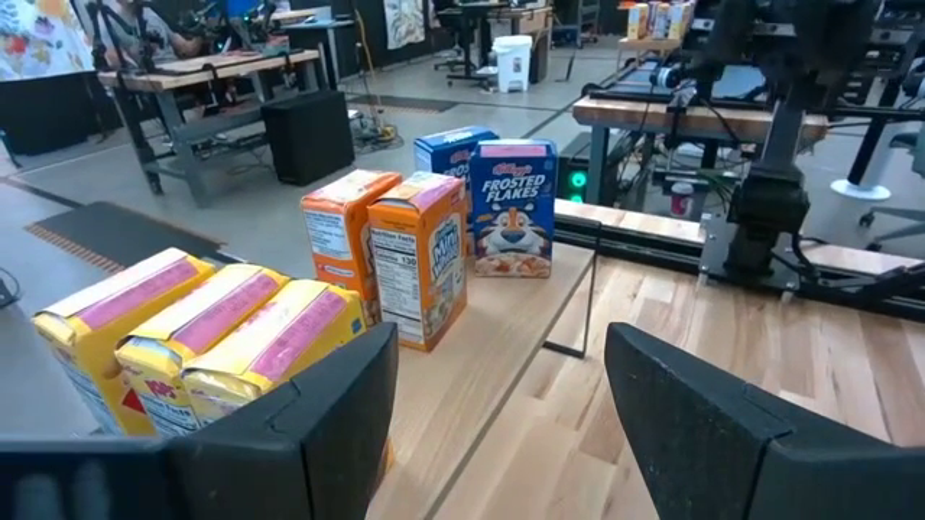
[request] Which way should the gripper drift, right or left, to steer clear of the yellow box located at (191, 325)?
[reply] right
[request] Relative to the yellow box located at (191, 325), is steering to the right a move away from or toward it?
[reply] away from
